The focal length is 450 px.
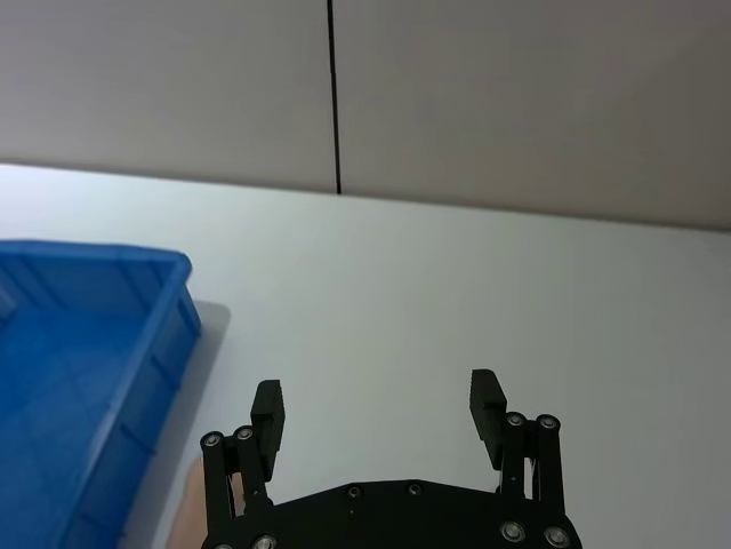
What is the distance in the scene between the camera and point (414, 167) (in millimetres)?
447

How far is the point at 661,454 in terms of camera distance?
0.976 ft

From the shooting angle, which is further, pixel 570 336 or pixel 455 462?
pixel 570 336

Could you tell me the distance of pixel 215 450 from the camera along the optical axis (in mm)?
144

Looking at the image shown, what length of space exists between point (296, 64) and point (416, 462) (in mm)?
332

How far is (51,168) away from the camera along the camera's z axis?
507 mm

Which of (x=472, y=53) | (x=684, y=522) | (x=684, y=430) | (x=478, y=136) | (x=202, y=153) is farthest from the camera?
(x=202, y=153)

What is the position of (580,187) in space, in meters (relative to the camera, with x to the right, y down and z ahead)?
(0.210, -0.085, 0.433)

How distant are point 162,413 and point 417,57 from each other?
333 millimetres

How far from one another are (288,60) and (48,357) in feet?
1.007

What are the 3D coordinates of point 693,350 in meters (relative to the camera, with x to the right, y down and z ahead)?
(0.261, 0.059, 0.352)

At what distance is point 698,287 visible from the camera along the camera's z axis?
0.395 metres

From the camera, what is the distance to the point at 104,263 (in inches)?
12.60

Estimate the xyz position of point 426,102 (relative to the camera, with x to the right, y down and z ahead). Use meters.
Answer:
(0.055, -0.152, 0.395)

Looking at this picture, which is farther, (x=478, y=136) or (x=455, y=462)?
(x=478, y=136)

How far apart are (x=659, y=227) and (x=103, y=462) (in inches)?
19.74

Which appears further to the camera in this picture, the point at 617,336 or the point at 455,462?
the point at 617,336

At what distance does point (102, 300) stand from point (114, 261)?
0.179 ft

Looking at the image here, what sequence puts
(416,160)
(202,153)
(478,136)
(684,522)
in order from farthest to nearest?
(202,153) > (416,160) > (478,136) > (684,522)

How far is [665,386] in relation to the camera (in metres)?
0.331

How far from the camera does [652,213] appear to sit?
1.450ft

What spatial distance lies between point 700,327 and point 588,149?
0.582 ft

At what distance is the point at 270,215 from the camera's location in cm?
45.3
